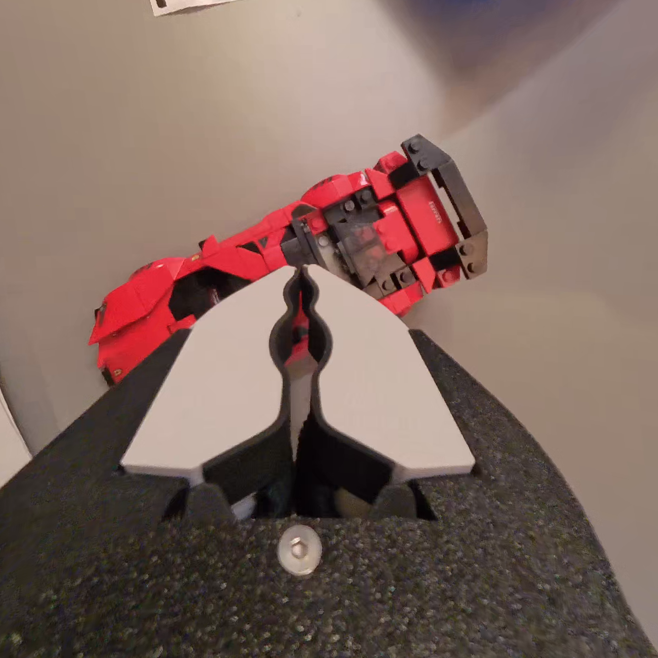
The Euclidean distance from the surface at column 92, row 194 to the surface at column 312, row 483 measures 18.1 centimeters.
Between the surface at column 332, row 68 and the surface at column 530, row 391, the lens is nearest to the surface at column 332, row 68.
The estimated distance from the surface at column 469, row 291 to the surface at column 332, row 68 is 13.8 centimeters.
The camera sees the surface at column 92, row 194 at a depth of 16.9 centimeters.
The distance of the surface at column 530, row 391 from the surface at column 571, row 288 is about 6.1 centimeters.
